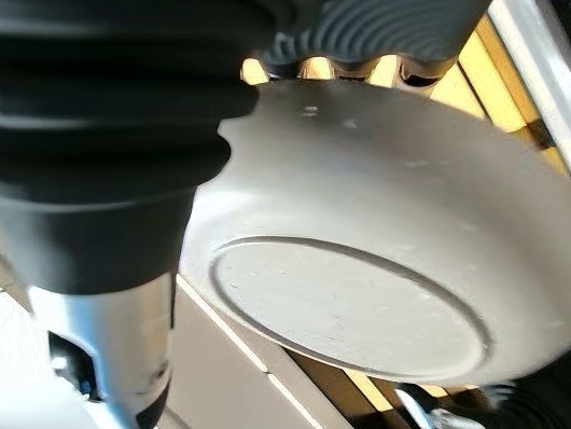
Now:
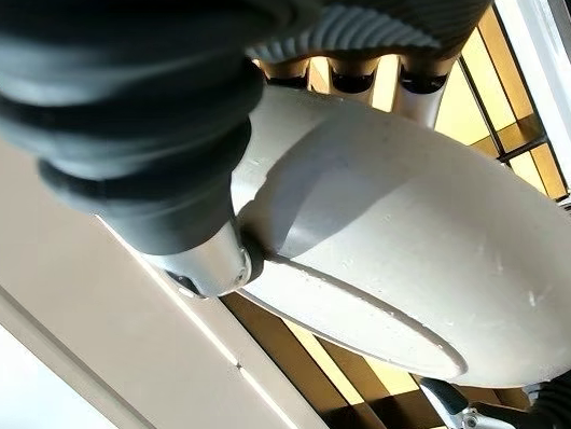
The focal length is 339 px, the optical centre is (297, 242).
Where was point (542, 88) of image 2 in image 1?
[545, 96]
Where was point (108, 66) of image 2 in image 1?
on the gripper
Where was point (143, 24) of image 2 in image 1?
on the gripper
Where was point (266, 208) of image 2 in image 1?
moved
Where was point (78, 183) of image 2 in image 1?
on the gripper
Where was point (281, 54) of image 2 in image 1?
on the gripper
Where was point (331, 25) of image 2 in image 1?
on the gripper
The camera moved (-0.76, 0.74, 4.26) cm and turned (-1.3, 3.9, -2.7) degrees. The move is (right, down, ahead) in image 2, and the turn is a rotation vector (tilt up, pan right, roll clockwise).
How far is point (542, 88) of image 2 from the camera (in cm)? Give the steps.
Match in image 1: (545, 96)
Lens distortion: small
Corrected for the turn = (545, 96) rotated by (1.3, -3.9, 2.7) degrees = (520, 105)
Disparity in x = 520 − 542 = -22 px
Pixels from centre = 520 − 297 = 223 px
Depth = (focal length × move right − pixels from centre × move ahead) / disparity = (339 × (-0.76) − 223 × 4.26) / (-22) = (-257.64 − 949.98) / (-22) = -1207.62 / (-22) = 54.9 cm
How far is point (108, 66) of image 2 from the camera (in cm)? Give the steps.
Match in image 1: it moves with the camera, so can't triangulate
Depth ≈ 4.4 cm
